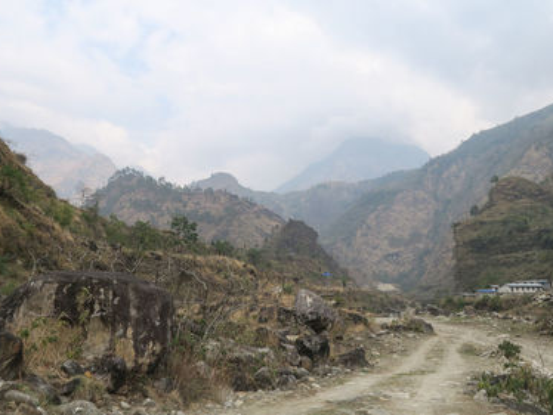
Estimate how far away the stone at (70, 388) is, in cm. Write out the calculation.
Opposite edges: (61, 395), (81, 378)
Actual size: about 34.3 cm
Apparent size = sqrt((81 - 61)^2 + (395 - 378)^2) = 26 px
Focal length: about 390 px
Distance from the camera = focal length * actual size / apparent size = 390 * 34.3 / 26 = 514.5 cm
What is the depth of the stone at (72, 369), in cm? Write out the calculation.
Opposite edges: (60, 368), (83, 368)
Actual size: about 33.1 cm
Apparent size = 83 - 60 = 23 px
Distance from the camera = focal length * actual size / apparent size = 390 * 33.1 / 23 = 561.3 cm
